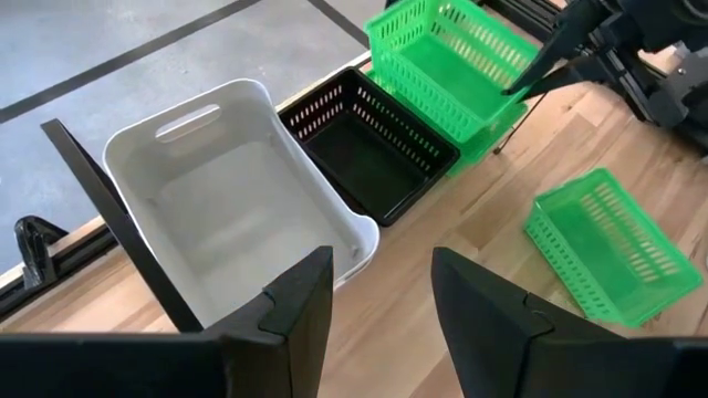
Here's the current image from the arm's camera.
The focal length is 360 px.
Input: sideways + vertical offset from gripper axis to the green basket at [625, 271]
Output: 12.1 inches to the right, then 6.5 inches down
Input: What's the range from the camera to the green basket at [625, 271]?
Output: Approximately 16.5 inches
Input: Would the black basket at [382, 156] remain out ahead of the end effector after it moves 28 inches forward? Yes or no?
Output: No
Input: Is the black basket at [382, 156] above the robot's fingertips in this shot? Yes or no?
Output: Yes
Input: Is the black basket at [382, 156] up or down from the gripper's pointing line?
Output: Down
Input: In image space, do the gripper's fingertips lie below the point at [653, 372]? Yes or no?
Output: No
